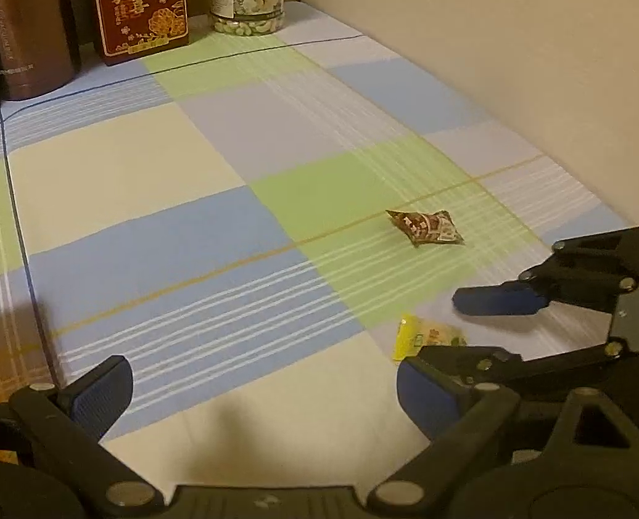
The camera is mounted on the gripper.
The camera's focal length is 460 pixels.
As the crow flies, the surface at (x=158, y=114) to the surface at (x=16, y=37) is 7 inches.
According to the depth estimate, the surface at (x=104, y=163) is 14 inches from the camera.
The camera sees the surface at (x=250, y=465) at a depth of 8 inches.
